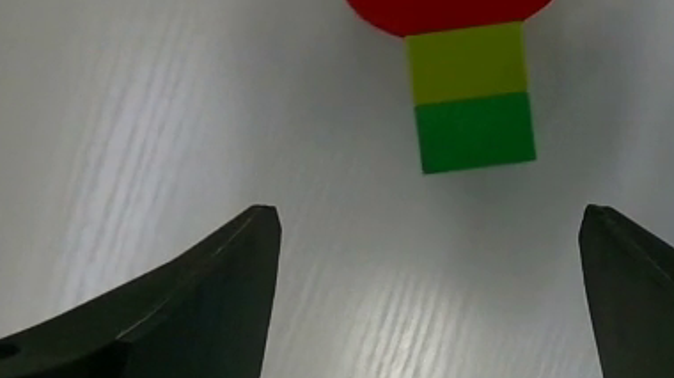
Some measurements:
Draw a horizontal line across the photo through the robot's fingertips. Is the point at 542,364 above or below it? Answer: below
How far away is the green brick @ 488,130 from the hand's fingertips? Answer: 1.8 inches
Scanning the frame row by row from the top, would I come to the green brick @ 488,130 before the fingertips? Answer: yes
